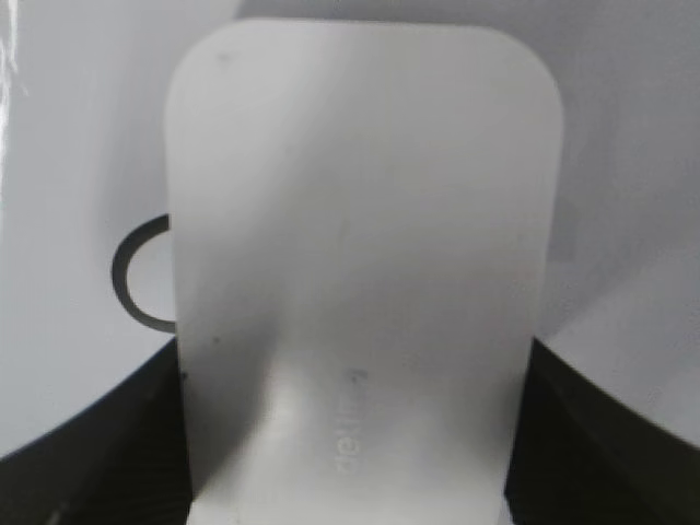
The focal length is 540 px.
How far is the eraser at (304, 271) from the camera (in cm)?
8.6
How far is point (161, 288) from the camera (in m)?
0.14
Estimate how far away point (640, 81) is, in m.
0.11
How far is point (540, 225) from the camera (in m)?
0.08
